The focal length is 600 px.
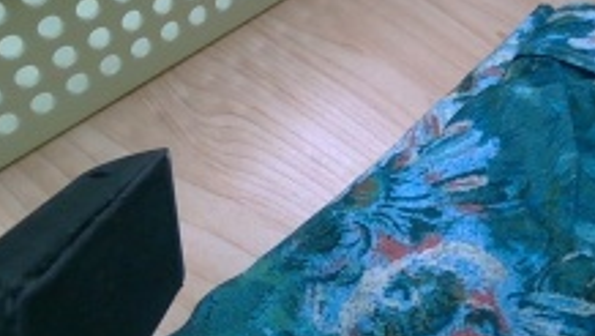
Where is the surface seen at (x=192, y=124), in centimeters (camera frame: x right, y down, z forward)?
(-4.5, -2.0, 27.0)

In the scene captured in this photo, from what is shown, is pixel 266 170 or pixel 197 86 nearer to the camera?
pixel 266 170

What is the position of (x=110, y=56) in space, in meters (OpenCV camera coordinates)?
(-0.076, -0.047, 0.258)

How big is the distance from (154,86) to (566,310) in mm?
200

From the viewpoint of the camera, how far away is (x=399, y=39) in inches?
11.61

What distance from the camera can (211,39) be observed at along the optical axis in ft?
0.963

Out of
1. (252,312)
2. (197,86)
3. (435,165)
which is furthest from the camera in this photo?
(197,86)

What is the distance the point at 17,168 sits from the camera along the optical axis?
0.262 m

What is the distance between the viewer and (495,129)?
220 mm

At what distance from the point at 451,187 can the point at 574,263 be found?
50mm

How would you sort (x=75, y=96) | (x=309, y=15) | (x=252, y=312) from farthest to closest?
(x=309, y=15) > (x=75, y=96) > (x=252, y=312)

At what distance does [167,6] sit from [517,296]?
0.604ft

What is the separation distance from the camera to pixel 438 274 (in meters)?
0.199

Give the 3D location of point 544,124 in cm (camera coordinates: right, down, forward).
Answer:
(9.5, -1.7, 21.7)

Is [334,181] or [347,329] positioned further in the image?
[334,181]

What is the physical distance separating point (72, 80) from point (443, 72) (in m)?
0.163

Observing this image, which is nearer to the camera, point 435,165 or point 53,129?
point 435,165

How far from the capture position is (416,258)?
205 mm

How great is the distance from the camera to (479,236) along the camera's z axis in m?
0.199

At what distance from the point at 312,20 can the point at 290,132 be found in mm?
74

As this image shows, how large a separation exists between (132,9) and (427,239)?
14.9 cm

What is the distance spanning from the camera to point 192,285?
22.6cm

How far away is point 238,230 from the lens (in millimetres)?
238
